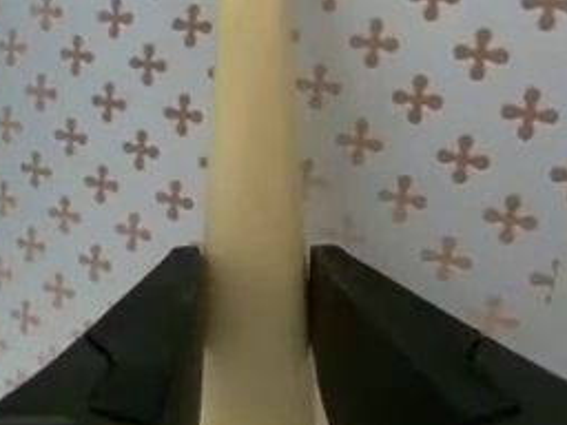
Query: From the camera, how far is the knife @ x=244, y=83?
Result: Approximately 10.1 centimeters.
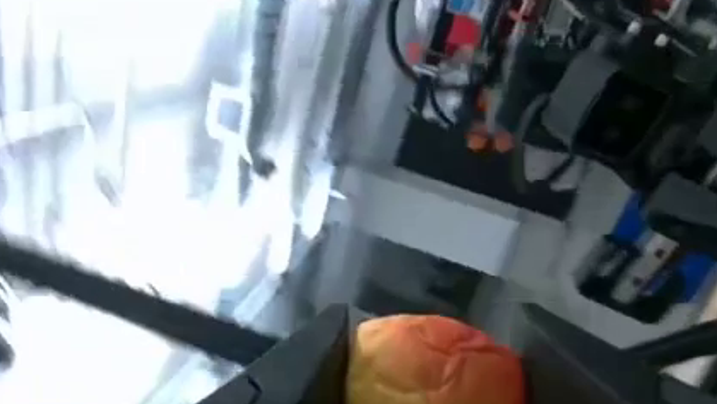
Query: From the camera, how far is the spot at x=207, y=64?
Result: Approximately 409.3 centimeters.
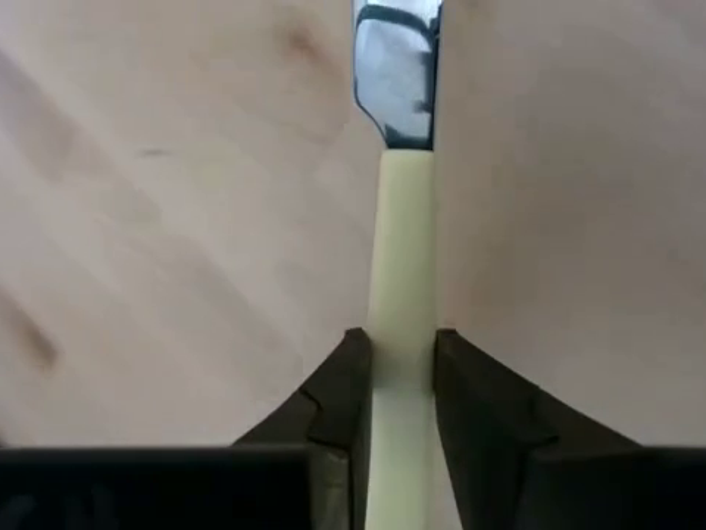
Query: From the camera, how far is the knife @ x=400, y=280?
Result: Approximately 9.8 centimeters.
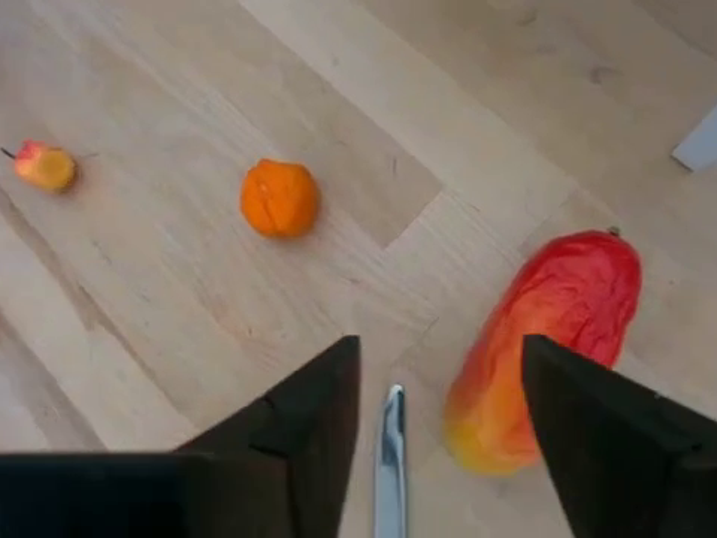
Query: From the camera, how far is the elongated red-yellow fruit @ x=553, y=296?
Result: Approximately 18.5 centimeters.
